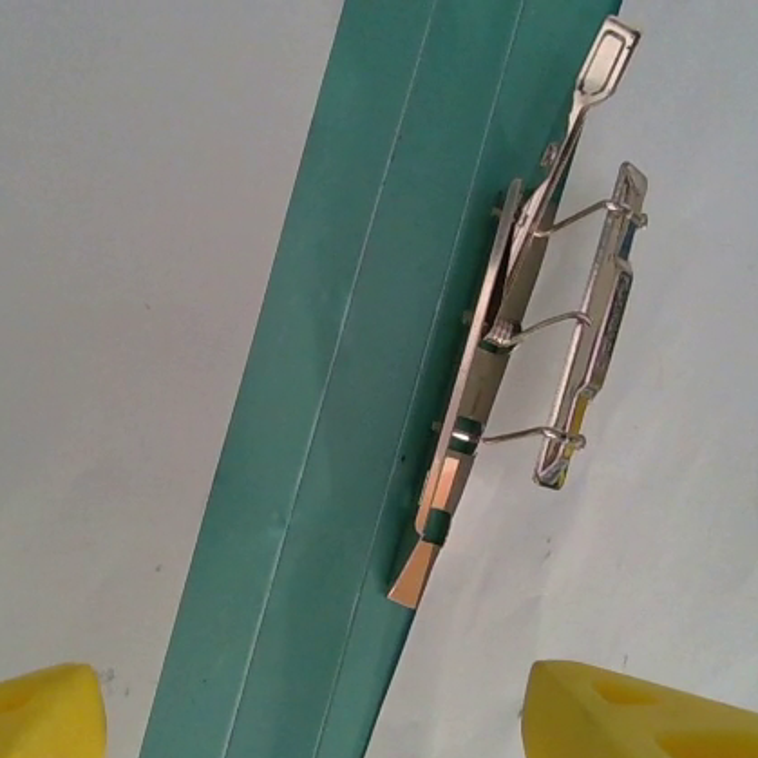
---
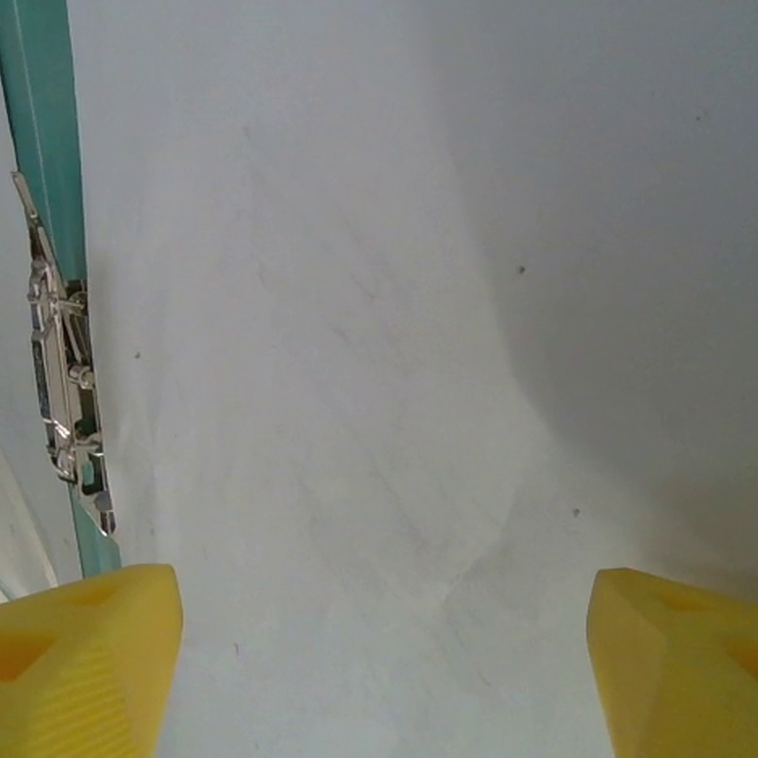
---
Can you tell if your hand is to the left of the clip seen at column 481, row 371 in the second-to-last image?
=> Yes.
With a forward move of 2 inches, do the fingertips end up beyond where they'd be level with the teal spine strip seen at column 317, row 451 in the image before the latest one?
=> No.
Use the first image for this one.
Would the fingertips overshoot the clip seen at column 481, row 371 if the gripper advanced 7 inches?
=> Yes.
